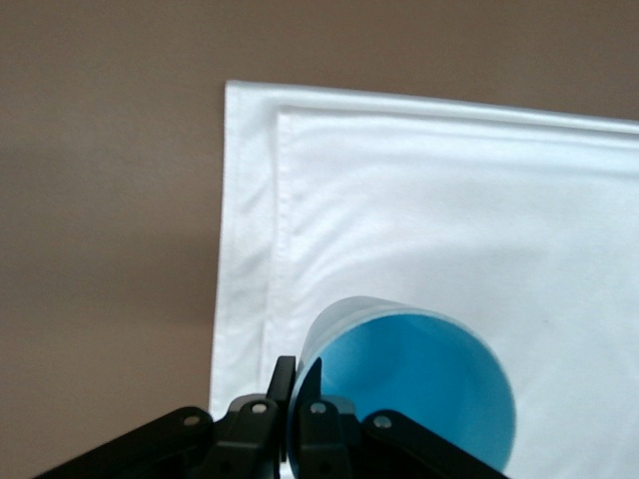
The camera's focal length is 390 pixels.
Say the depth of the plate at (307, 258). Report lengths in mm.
Not found
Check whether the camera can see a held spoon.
No
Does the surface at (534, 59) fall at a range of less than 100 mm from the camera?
No
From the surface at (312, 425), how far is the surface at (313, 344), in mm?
56
